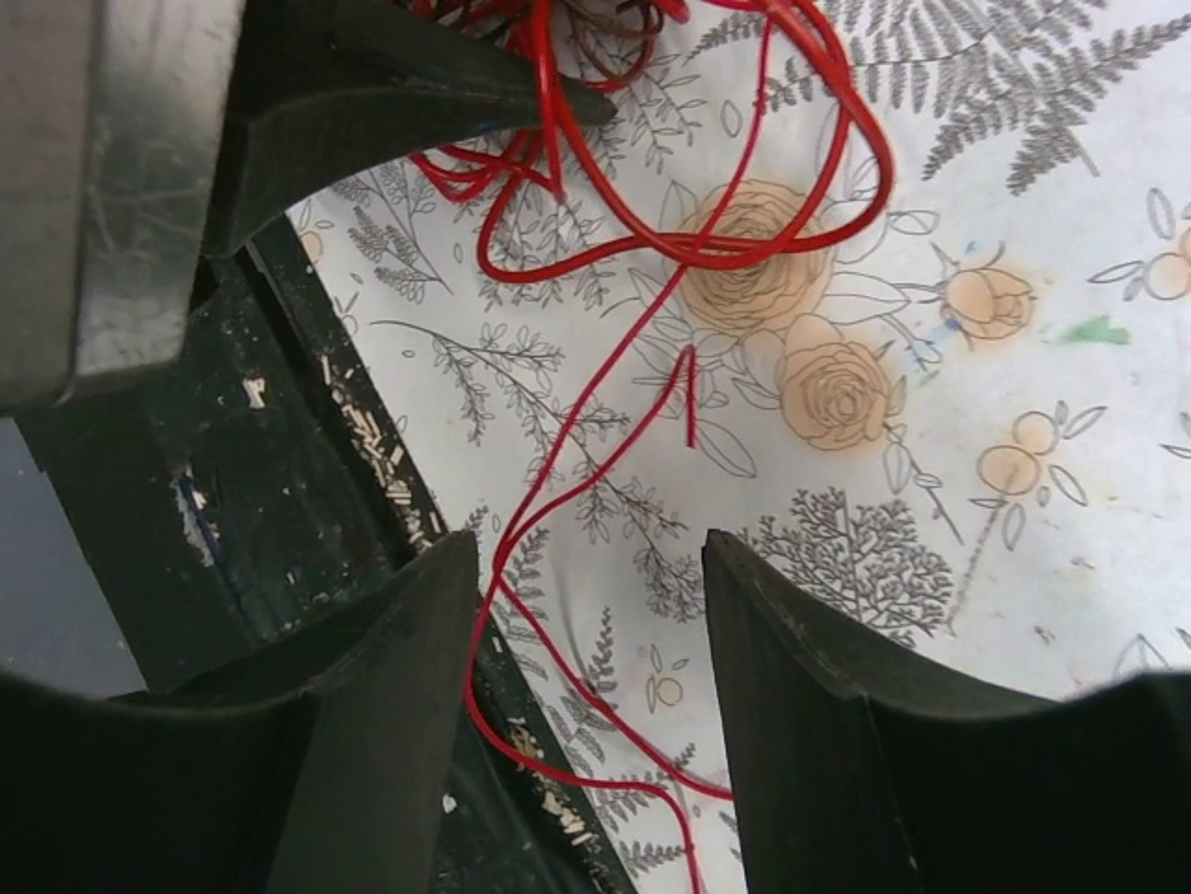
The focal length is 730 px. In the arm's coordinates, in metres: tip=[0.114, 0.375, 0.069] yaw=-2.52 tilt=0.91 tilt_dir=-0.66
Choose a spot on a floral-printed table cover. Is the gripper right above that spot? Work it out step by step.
Floral-printed table cover: pixel (944, 401)
Spot straight below the gripper: (657, 523)
Offset right in the picture ≈ 0.070 m
Offset up in the picture ≈ 0.031 m
Picture right, in the arm's axes = (cos(yaw), sin(yaw)) = (cos(-2.52), sin(-2.52)) = (-0.813, -0.582)
Picture up, in the arm's axes = (-sin(yaw), cos(yaw)) = (0.582, -0.813)
Move = offset right × picture right + offset up × picture up = 0.070 × (-0.813, -0.582) + 0.031 × (0.582, -0.813) = (-0.039, -0.066) m
Goal = tip + move = (0.114, 0.375) + (-0.039, -0.066) = (0.075, 0.309) m
Length of the move = √((-0.039)² + (-0.066)²) = 0.077 m
Lined up (within 0.02 m)? 0.077 ≥ 0.02, so no
